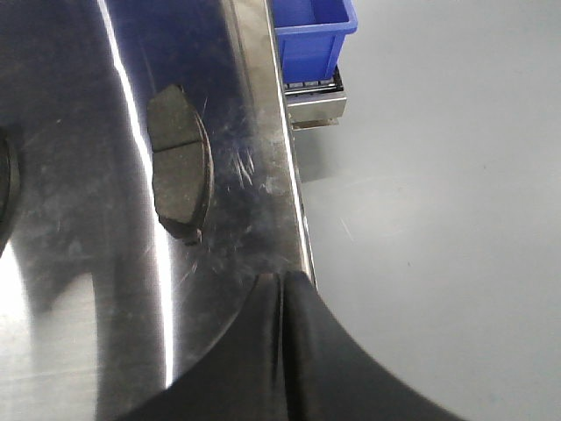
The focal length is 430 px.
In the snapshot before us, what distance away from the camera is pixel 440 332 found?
3.443ft

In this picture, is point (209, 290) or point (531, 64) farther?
point (531, 64)

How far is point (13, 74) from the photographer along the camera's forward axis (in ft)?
1.09

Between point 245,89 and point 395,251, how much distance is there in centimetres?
90.7

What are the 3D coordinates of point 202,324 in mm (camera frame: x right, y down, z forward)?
(-45, 71, 246)

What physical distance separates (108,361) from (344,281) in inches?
34.77

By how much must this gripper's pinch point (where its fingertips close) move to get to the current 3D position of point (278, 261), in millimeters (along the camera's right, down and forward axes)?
(-2, 7, 133)

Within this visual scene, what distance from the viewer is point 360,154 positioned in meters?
1.24

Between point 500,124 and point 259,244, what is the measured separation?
1.18 metres

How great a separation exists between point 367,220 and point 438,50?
0.59 meters

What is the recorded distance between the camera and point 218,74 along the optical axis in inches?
12.13

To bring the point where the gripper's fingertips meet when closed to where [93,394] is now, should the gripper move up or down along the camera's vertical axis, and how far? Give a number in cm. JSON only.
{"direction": "down", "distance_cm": 7.7}

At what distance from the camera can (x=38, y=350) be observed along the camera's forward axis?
9.85 inches

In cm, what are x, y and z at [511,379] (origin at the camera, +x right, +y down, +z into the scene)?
(52.9, 41.8, 102.0)

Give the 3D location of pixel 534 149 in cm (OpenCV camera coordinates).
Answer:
(69.2, -13.5, 121.2)

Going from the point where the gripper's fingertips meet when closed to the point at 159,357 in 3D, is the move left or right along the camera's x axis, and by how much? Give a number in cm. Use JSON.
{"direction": "left", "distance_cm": 6.8}

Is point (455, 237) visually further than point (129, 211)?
Yes

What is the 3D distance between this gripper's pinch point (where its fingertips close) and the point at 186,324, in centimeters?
14.4

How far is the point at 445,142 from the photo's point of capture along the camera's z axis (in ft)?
4.03

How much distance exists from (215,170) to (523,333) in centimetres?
105.0

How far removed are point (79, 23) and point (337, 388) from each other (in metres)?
0.37

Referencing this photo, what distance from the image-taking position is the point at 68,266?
26.8 centimetres

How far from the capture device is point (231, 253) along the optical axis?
259mm

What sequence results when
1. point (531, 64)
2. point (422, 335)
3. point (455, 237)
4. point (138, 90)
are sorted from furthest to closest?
point (531, 64) → point (455, 237) → point (422, 335) → point (138, 90)

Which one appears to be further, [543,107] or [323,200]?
[543,107]

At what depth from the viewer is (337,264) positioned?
1105mm

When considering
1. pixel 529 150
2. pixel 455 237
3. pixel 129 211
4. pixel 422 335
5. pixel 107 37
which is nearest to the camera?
pixel 129 211
